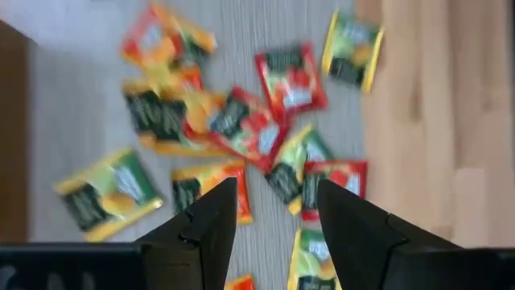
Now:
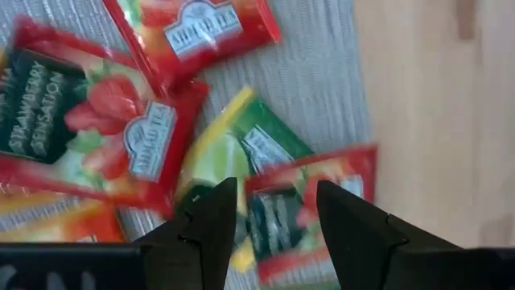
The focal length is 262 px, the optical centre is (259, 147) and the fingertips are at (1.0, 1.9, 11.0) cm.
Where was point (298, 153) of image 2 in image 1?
[329, 158]
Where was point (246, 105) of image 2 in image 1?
[309, 133]
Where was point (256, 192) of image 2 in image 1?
[308, 172]
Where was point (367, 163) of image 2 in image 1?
[362, 169]
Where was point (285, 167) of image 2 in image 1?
[322, 163]
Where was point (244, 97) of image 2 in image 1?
[308, 129]
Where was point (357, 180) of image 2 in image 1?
[357, 176]
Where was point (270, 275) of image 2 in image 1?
[307, 220]
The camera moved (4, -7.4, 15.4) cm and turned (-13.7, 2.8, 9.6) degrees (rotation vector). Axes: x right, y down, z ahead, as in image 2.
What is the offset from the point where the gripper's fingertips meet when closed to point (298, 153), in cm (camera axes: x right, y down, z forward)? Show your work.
Same point in image 1: (329, 158)
Lens distortion: small
Corrected for the turn = (329, 158) rotated by (13.7, -2.8, -9.6) degrees = (313, 84)
Shift in y = 84 - 153 = -69 px
Pixels from centre = 84 - 147 = -63 px
Depth = (focal length * move down - pixels from centre * move ahead) / shift = (262 * (-7.4) - (-63) * 15.4) / (-69) = (-1938.8 - (-970.2)) / (-69) = -968.6 / (-69) = 14.0 cm
Right of the camera = (x - centre x) * depth / focal length = (298 - 259) * 14.0 / 262 = 2.1 cm
Down from the camera = (y - centre y) * depth / focal length = (153 - 147) * 14.0 / 262 = 0.3 cm
From the fingertips = (right, down, depth) - fingertips = (2.1, 0.3, 14.0) - (1.0, 1.9, 11.0) = (1.1, -1.6, 3.0) cm
Between the fingers? no
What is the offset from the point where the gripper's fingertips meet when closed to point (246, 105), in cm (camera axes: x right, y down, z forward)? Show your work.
Same point in image 1: (309, 133)
Lens distortion: small
Corrected for the turn = (309, 133) rotated by (13.7, -2.8, -9.6) degrees = (289, 61)
Shift in y = 61 - 105 = -44 px
Pixels from centre = 61 - 147 = -86 px
Depth = (focal length * move down - pixels from centre * move ahead) / shift = (262 * (-7.4) - (-86) * 15.4) / (-44) = (-1938.8 - (-1324.4)) / (-44) = -614.4 / (-44) = 14.0 cm
Right of the camera = (x - centre x) * depth / focal length = (246 - 259) * 14.0 / 262 = -0.7 cm
Down from the camera = (y - centre y) * depth / focal length = (105 - 147) * 14.0 / 262 = -2.2 cm
From the fingertips = (right, down, depth) - fingertips = (-0.7, -2.2, 14.0) - (1.0, 1.9, 11.0) = (-1.7, -4.1, 3.0) cm
Between the fingers? no
